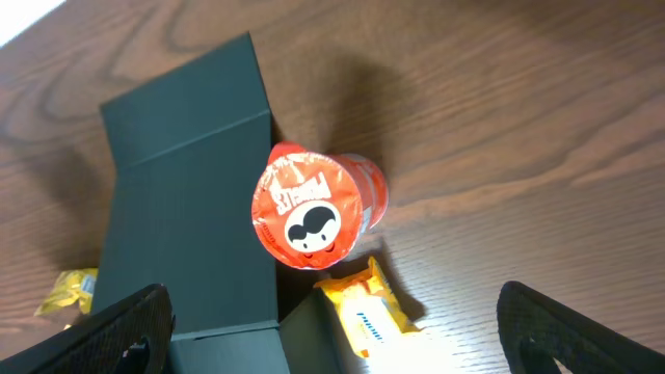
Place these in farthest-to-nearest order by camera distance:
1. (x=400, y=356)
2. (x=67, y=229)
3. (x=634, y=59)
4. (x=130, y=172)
(x=67, y=229) → (x=130, y=172) → (x=400, y=356) → (x=634, y=59)

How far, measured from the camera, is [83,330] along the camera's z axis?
0.069 m

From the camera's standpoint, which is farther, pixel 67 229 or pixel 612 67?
pixel 67 229

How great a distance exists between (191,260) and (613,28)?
13.91 inches

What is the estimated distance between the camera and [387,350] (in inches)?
10.78

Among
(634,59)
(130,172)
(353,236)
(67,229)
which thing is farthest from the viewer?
(67,229)

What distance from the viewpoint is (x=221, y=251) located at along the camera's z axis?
26.6 centimetres

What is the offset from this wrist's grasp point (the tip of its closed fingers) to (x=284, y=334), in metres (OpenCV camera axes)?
(-0.032, 0.070, 0.144)

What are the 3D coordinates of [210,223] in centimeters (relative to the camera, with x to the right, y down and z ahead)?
(-10.0, 3.2, 28.4)

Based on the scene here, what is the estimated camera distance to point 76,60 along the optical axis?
1.261 feet

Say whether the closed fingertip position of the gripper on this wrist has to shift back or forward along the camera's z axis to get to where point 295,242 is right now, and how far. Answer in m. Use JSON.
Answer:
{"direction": "forward", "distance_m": 0.114}

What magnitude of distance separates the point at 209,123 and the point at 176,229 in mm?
107

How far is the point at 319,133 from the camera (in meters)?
0.298

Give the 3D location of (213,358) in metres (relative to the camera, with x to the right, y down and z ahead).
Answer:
(-0.089, 0.133, 0.256)

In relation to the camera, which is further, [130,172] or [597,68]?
[130,172]

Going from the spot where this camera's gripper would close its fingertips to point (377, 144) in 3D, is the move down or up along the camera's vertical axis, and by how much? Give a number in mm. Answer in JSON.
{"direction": "up", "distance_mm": 69}

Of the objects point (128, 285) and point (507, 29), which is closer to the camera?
point (507, 29)

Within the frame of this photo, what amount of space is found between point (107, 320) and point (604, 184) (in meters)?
0.292

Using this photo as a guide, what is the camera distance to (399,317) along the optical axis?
0.889 feet

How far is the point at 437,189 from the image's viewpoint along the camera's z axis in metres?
0.270

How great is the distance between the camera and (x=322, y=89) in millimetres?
294

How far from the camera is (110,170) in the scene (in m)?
0.378

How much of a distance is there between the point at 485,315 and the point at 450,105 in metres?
0.168

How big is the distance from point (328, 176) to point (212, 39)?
8.63 inches

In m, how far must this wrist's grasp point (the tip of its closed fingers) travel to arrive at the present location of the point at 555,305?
0.055

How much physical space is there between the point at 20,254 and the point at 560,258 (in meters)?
0.608

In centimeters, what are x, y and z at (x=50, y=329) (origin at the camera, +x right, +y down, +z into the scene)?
(-36.0, 18.6, 43.0)
